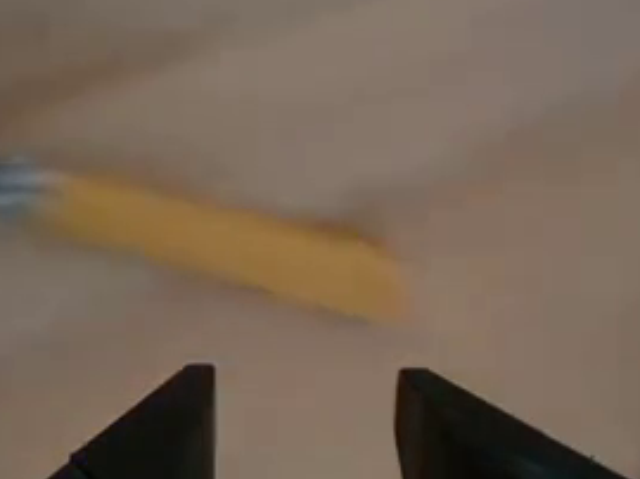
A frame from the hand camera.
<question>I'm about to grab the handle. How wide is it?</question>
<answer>About 0.7 inches.</answer>
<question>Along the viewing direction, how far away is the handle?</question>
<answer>Approximately 7.5 inches.</answer>
